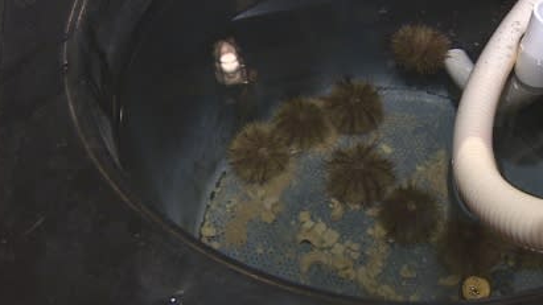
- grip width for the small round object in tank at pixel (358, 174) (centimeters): 6
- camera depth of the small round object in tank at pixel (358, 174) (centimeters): 70
